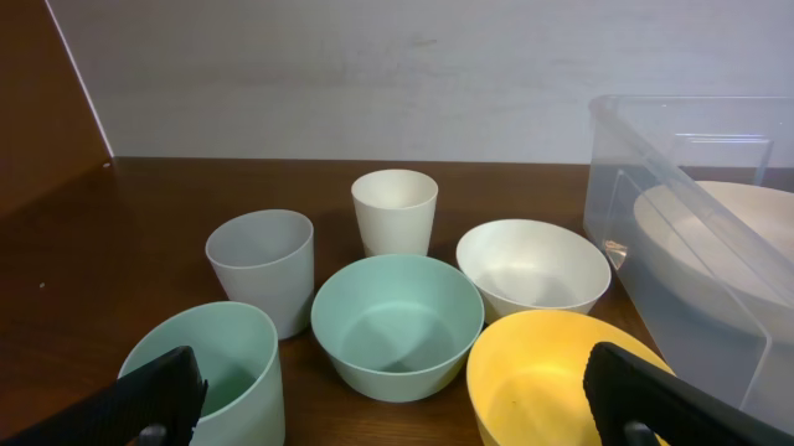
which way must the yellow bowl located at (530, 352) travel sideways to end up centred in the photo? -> left
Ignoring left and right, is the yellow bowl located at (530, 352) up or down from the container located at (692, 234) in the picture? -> down
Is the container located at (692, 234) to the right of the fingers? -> yes
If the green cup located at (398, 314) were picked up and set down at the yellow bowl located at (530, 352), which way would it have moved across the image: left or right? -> right
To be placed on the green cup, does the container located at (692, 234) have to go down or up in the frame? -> down
